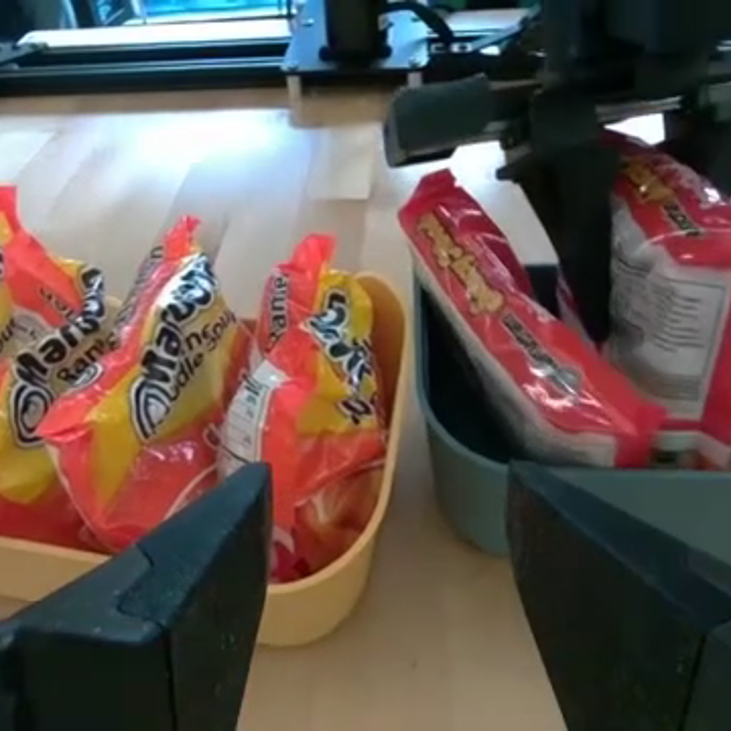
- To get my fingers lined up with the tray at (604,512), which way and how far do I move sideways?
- 26 millimetres right
